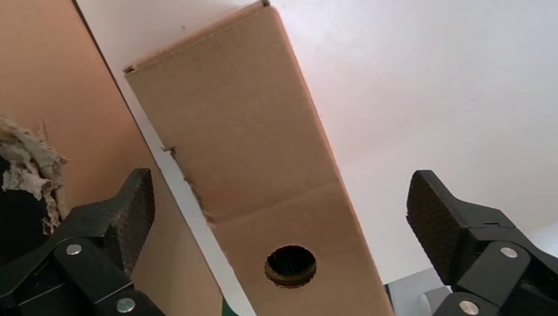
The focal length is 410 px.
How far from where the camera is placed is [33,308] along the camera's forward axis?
9.2 centimetres

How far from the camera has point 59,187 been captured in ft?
0.560

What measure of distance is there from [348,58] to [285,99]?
225 mm

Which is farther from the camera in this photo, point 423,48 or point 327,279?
point 423,48

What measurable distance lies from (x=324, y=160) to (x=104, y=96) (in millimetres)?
206

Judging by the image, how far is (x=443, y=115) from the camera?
0.365m

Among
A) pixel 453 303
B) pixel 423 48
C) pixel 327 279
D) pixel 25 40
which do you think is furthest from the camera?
pixel 423 48

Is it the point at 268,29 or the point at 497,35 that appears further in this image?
the point at 497,35

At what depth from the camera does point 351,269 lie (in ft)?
0.459

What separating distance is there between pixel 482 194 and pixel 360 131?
15.5cm

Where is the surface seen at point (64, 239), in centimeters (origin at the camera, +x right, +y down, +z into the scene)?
(-6.0, 2.3, 10.9)

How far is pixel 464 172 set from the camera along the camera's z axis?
15.66 inches

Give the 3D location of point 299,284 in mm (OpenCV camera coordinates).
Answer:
(7, 45, 143)

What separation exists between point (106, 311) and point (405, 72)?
31.1cm

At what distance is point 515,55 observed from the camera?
0.350m

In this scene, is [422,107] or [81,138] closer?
[81,138]

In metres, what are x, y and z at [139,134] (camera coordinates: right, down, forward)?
(-0.113, -0.019, 0.324)

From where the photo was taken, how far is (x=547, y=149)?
0.400m

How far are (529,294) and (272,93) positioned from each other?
0.084m

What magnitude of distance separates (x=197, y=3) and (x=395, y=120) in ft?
0.630

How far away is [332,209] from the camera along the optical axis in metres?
0.131

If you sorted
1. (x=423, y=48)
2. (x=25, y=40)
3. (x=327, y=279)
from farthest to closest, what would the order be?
(x=423, y=48)
(x=25, y=40)
(x=327, y=279)

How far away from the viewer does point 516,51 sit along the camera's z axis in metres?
0.348
